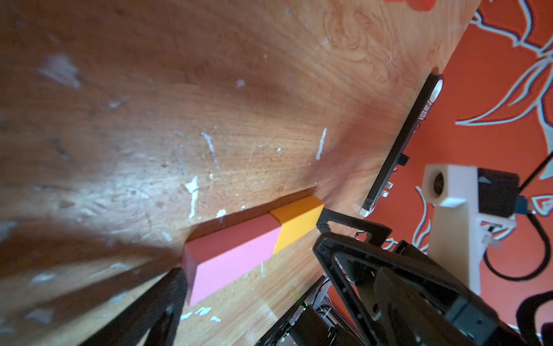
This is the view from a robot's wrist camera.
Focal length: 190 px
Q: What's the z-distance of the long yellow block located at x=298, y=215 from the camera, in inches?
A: 5.8 in
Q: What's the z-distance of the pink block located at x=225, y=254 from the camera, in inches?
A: 3.9 in
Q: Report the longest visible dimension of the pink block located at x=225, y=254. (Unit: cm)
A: 6.0 cm
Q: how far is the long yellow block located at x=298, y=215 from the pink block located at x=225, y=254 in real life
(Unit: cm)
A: 6.6 cm
